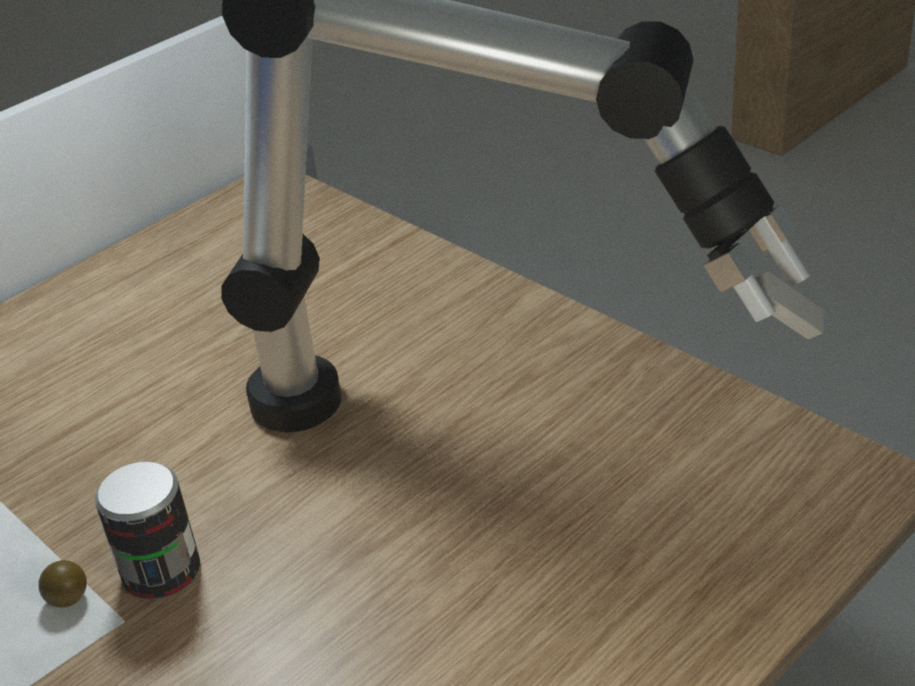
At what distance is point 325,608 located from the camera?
3.874ft

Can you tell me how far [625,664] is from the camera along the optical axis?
1.106 meters

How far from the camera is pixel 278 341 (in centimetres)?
132.7

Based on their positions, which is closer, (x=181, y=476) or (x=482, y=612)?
(x=482, y=612)

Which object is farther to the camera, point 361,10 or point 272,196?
point 272,196

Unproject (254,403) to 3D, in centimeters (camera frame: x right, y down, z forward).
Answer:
(-21.3, 6.3, 137.2)

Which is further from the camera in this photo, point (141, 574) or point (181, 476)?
point (181, 476)

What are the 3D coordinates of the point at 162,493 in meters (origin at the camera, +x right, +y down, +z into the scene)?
(-0.260, 0.133, 1.157)

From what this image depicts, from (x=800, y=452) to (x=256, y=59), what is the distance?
0.642 meters

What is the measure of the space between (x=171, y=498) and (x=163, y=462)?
20.8cm

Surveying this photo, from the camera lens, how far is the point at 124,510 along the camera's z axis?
45.01 inches

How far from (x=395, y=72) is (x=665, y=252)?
1.156m

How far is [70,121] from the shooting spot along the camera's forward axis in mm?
1600

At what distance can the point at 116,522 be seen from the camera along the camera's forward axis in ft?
3.749

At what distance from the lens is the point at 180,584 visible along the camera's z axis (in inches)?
47.35

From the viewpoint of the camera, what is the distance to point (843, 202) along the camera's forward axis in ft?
9.619

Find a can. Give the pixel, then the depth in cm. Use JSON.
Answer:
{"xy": [148, 530], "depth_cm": 115.0}

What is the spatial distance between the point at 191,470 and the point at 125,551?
188 mm
